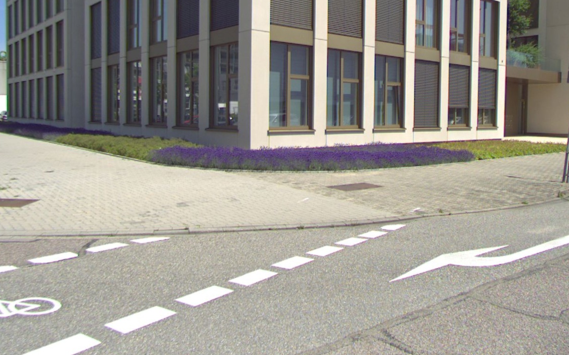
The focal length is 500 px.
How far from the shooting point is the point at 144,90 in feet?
74.1

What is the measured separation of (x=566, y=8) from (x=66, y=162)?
116ft

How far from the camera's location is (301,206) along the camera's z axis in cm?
905

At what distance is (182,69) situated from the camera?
20586mm

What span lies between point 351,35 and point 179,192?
11.5 meters

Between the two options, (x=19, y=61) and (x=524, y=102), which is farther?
(x=19, y=61)

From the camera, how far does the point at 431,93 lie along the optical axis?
74.8 ft

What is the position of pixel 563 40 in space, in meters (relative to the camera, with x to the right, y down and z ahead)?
(20.04, -9.48, 35.14)

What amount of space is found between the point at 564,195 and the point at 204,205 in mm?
8000

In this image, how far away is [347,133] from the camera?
19.2 meters

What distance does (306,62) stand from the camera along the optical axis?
18223 mm

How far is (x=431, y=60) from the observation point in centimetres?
2256

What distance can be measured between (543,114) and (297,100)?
26.4 m

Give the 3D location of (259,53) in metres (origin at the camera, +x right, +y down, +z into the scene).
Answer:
(-0.84, -3.95, 16.24)

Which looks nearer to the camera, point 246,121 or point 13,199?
point 13,199

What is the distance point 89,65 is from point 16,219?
2320 centimetres

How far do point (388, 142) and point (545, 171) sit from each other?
647cm

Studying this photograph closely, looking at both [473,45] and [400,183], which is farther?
[473,45]

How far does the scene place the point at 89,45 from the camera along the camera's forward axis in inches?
1119

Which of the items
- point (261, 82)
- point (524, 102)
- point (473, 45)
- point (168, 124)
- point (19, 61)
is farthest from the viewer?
point (19, 61)

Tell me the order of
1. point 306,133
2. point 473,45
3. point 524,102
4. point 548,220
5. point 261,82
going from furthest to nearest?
point 524,102, point 473,45, point 306,133, point 261,82, point 548,220

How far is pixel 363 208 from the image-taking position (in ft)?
29.4

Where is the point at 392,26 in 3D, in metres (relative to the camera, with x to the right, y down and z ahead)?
(4.57, -6.15, 20.65)
